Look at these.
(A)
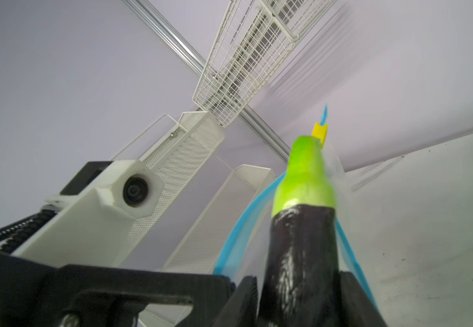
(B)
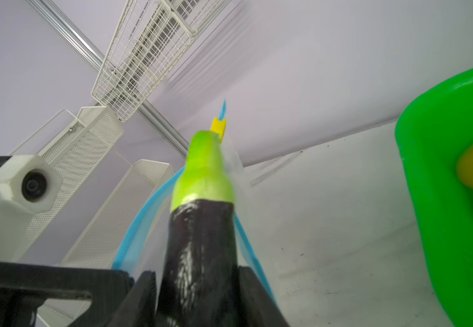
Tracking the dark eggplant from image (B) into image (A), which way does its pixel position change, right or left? right
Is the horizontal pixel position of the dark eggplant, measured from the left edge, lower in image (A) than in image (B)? no
